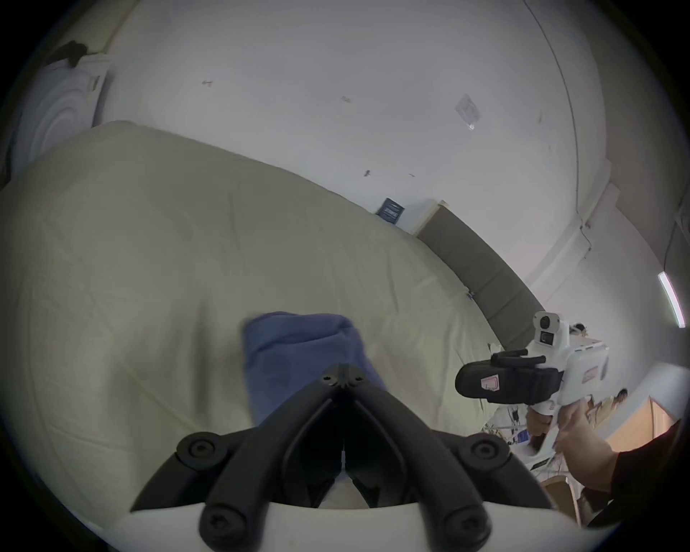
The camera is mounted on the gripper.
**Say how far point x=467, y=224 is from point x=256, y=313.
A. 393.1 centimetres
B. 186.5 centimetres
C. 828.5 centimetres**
B

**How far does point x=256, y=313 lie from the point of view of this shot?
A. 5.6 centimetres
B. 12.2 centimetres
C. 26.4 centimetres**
C

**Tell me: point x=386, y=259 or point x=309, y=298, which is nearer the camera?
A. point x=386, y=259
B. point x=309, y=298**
B

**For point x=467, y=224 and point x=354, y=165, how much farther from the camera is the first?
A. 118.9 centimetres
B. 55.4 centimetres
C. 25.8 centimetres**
B

